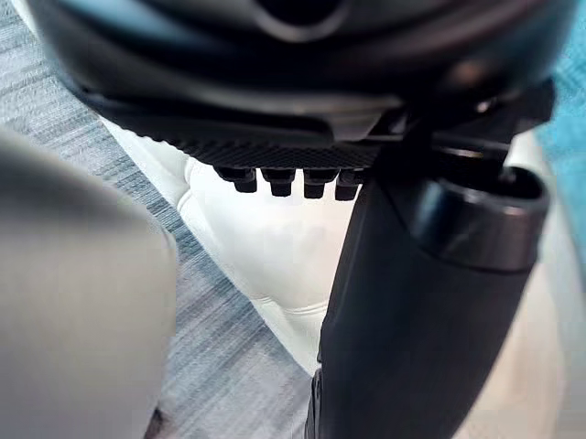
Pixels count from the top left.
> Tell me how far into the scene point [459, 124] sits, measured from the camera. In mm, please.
44 millimeters
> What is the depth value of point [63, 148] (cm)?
53.5 centimeters
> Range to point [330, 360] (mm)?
64 millimeters
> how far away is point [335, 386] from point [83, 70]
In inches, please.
3.0 inches
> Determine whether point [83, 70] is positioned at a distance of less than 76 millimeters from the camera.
Yes
